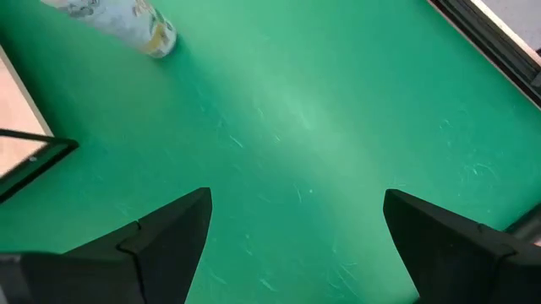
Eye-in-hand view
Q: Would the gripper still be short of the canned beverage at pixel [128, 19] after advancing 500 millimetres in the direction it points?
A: no
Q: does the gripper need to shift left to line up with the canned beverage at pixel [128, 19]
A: yes
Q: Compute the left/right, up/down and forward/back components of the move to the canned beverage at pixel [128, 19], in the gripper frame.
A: 164 millimetres to the left, 87 millimetres up and 220 millimetres forward
